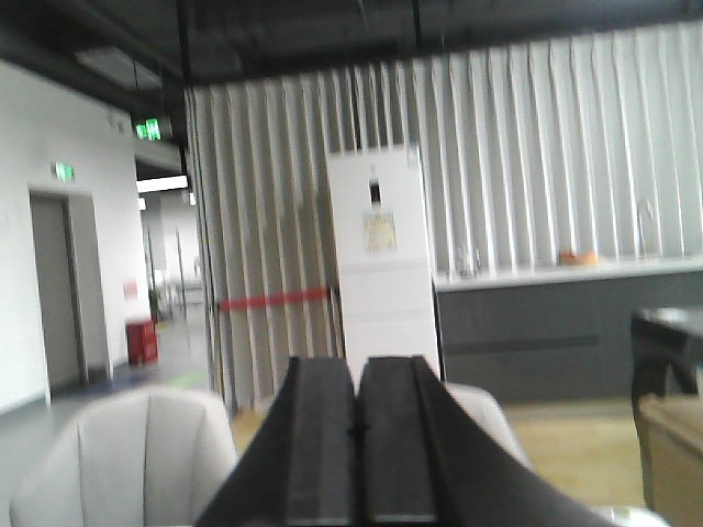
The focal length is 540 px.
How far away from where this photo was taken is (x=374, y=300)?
3.18m

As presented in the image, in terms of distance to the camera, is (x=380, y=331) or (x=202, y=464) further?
(x=380, y=331)

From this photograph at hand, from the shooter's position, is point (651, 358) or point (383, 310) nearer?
point (651, 358)

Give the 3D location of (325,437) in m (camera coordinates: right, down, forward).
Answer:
(-0.004, 0.029, 0.085)

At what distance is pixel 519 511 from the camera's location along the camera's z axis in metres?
0.07

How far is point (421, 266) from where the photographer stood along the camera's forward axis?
10.209 feet

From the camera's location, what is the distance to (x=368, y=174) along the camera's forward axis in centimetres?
313.5

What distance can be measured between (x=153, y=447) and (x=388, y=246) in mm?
2070

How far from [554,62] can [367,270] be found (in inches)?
70.53

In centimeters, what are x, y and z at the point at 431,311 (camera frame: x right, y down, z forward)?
(48.0, 34.9, 312.2)

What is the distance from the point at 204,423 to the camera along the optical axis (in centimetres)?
122.2

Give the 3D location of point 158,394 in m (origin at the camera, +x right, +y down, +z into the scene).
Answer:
(-0.452, 0.344, 1.301)

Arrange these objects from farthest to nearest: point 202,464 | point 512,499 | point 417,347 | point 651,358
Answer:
point 417,347 > point 651,358 > point 202,464 > point 512,499

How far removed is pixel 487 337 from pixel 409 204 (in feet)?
3.12

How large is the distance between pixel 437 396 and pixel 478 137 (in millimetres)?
3666

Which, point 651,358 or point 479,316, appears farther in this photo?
point 479,316

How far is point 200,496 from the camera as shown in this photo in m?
1.16

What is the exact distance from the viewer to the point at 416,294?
312.7 centimetres

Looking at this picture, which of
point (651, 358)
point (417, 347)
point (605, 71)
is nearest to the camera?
point (651, 358)

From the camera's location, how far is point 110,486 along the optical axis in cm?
121.1

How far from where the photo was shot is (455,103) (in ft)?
11.80

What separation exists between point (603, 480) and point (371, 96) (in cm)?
264.0

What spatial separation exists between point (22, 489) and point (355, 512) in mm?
1338
